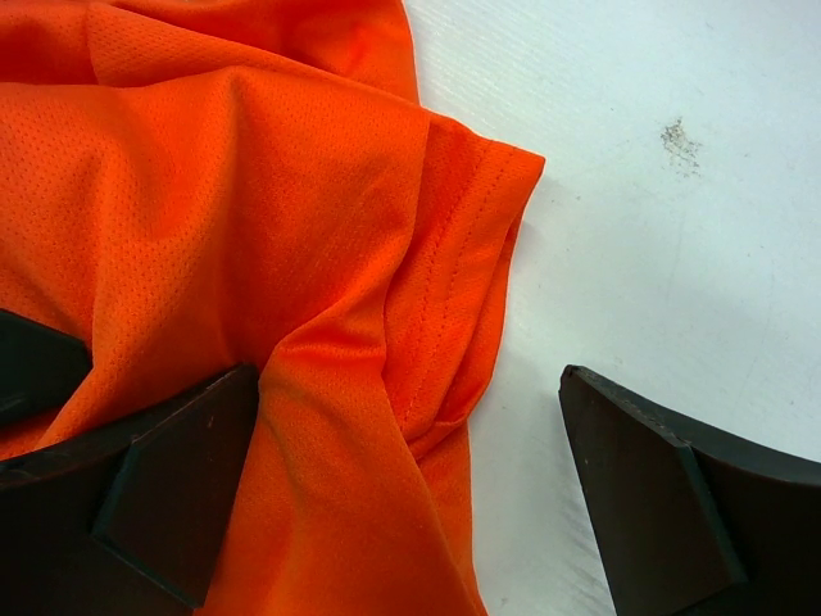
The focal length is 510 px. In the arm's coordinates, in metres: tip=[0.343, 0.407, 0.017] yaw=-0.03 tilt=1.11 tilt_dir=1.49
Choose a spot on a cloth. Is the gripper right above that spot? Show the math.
Cloth: pixel (232, 185)
Going straight down, the gripper lands at: (406, 376)
Error right in the image ≈ -0.044 m
Error up in the image ≈ 0.043 m
Image right, in the arm's axes = (cos(yaw), sin(yaw)) = (cos(-0.03), sin(-0.03)) = (1.000, -0.030)
Image up, in the arm's axes = (-sin(yaw), cos(yaw)) = (0.030, 1.000)
Move = error right * image right + error up * image up = -0.044 * (1.000, -0.030) + 0.043 * (0.030, 1.000) = (-0.043, 0.044) m
Goal = tip + move = (0.343, 0.407) + (-0.043, 0.044) = (0.300, 0.451) m
Distance to move = sqrt((-0.043)^2 + 0.044^2) = 0.062 m
Lined up (within 0.02 m)? 0.062 >= 0.02, so no
